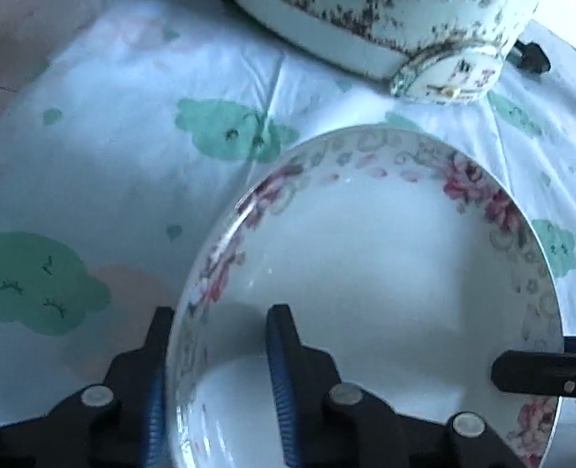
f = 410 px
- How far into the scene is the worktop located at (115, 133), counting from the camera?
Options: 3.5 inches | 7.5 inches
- 7.5 inches
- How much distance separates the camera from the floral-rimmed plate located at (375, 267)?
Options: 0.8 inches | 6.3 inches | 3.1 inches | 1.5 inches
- 6.3 inches
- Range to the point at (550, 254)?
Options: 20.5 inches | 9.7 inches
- 9.7 inches
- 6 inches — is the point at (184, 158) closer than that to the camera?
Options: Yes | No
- No
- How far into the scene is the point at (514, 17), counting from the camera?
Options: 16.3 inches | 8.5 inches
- 8.5 inches
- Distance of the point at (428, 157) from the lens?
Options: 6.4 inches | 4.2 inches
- 6.4 inches
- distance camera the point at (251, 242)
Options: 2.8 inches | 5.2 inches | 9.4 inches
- 5.2 inches
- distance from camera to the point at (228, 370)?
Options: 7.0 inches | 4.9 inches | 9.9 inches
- 4.9 inches
